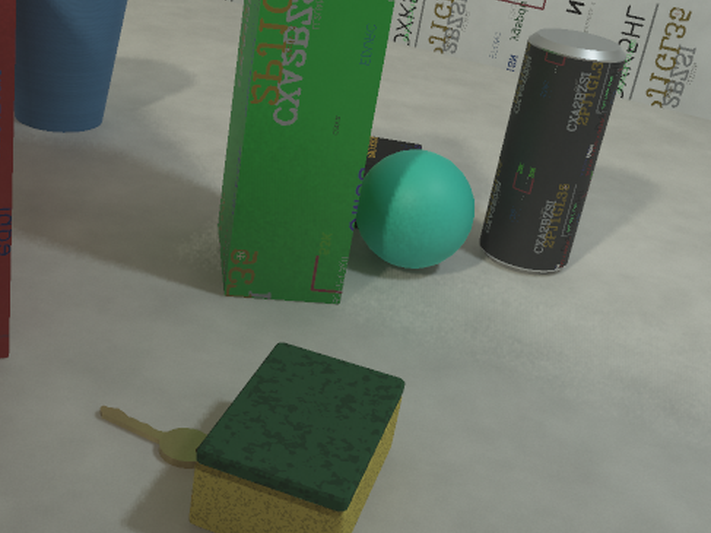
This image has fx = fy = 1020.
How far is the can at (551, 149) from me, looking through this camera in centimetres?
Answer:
56.8
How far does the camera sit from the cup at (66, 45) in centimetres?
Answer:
65.4
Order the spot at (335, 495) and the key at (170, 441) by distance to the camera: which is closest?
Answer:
spot at (335, 495)
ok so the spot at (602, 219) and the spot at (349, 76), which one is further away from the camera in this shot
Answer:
spot at (602, 219)
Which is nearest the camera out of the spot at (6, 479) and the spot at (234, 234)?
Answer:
spot at (6, 479)
